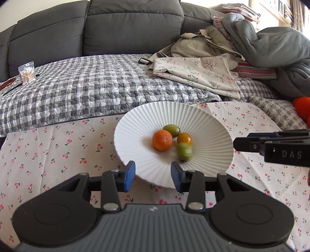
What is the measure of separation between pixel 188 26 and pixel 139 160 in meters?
0.91

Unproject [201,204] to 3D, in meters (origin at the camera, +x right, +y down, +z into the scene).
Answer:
(0.024, 0.036, 0.061)

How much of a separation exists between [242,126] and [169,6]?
0.81 meters

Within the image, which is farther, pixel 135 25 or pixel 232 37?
pixel 135 25

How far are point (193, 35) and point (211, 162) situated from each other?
0.69m

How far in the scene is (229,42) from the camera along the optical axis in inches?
21.03

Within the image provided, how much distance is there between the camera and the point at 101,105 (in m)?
0.33

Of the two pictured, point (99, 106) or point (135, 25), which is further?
point (135, 25)

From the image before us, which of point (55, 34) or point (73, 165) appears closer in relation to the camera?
point (73, 165)

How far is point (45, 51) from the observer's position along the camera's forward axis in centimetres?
56.3

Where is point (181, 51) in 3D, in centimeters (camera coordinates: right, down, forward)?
(13.8, -37.7, 60.6)

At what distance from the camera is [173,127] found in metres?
0.28

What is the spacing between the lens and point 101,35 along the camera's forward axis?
2.072 ft

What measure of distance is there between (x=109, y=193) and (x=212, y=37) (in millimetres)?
802

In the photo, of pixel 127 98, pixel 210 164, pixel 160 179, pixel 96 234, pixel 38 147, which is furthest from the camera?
pixel 127 98

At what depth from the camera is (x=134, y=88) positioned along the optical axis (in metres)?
0.36

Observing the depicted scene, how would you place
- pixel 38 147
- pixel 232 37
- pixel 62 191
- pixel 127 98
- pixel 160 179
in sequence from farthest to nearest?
1. pixel 232 37
2. pixel 127 98
3. pixel 38 147
4. pixel 160 179
5. pixel 62 191

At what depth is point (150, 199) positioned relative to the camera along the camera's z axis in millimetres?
194

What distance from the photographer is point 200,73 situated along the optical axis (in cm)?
49.3

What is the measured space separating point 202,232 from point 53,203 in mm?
70

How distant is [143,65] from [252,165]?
1.665 feet

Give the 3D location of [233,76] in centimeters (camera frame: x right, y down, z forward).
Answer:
(32.2, -21.8, 48.8)

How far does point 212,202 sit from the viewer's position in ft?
0.63
